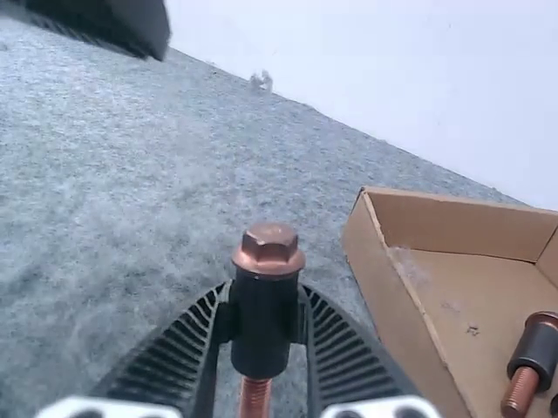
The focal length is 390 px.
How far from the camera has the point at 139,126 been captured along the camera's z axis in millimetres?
324

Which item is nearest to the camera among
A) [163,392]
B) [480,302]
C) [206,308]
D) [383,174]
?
[163,392]

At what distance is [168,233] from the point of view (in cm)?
22.1

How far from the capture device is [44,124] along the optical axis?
293 millimetres

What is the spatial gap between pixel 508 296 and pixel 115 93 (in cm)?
36.1

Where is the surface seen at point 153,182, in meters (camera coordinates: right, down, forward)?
(-0.089, -0.018, 0.261)

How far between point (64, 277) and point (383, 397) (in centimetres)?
15.9

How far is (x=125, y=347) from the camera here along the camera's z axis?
0.521ft

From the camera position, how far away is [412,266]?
9.46 inches

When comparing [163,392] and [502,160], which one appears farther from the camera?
[502,160]

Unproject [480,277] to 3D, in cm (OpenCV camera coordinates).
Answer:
(12.1, 4.3, 24.7)

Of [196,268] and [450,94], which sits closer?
[196,268]

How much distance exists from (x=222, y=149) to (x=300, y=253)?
22.4cm

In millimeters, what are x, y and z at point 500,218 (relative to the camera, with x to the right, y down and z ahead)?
(134, 5, 248)

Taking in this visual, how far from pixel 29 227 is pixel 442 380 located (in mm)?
204

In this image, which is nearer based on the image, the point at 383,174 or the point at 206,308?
the point at 206,308

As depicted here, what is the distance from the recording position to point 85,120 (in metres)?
0.313

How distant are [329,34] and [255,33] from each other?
100 mm

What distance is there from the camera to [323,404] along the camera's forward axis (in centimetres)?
7.7

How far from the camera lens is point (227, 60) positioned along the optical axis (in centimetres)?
50.4

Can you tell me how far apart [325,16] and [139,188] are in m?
0.284

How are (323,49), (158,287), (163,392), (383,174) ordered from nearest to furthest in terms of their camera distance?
(163,392), (158,287), (383,174), (323,49)

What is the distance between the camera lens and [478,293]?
233 millimetres
